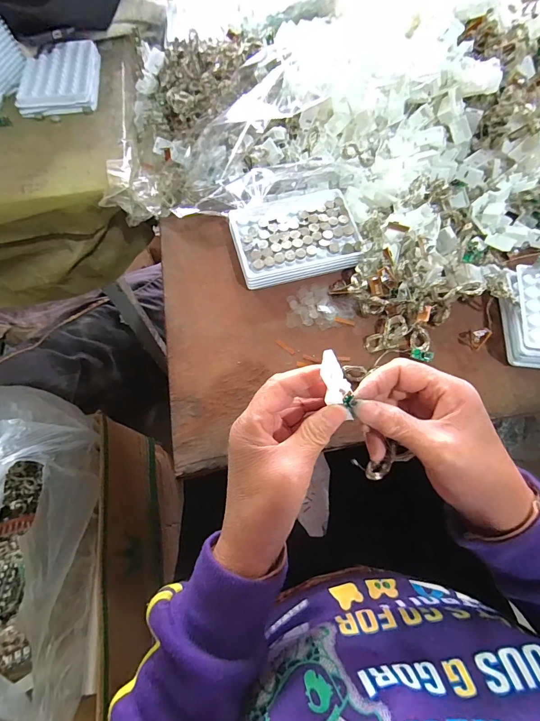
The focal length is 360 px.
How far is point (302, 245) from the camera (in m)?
0.39
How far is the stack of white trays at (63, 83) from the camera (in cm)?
47.1
